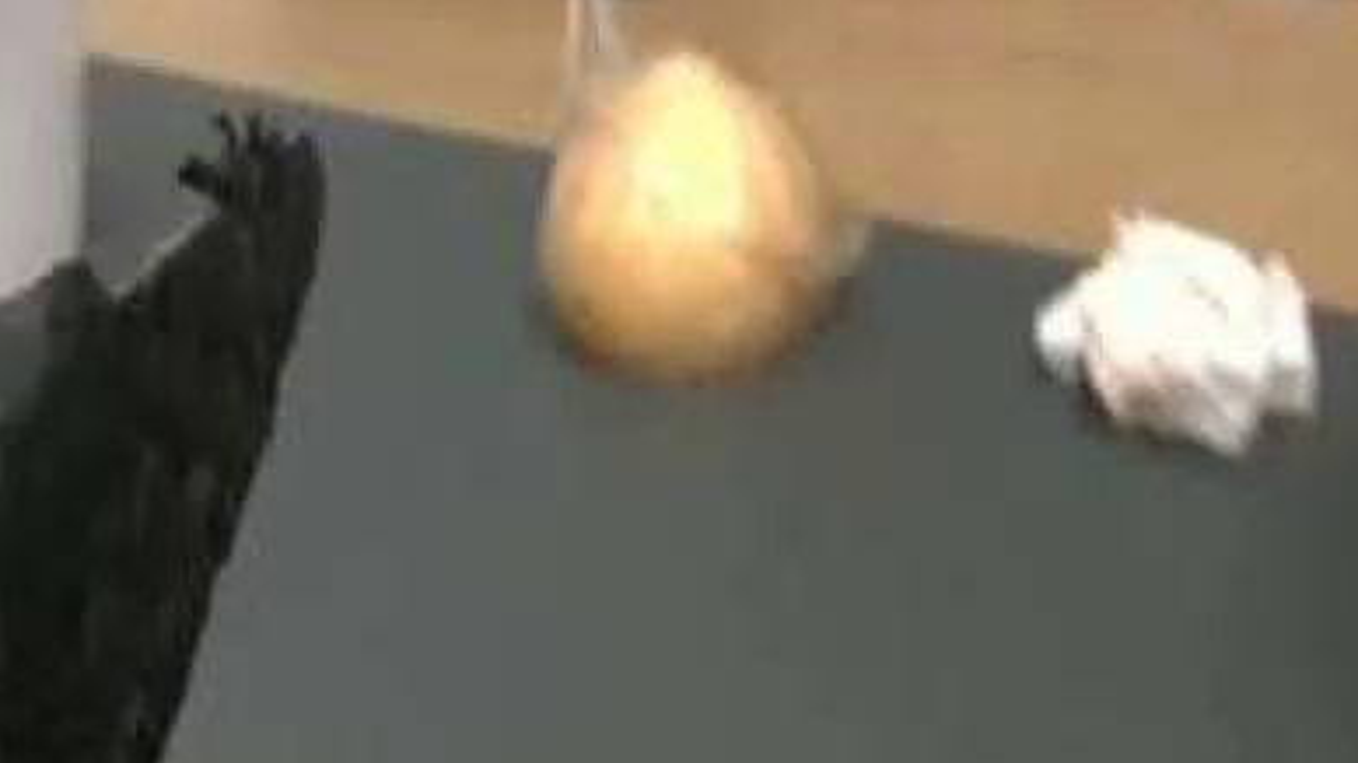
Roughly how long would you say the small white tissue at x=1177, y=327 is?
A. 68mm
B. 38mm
A.
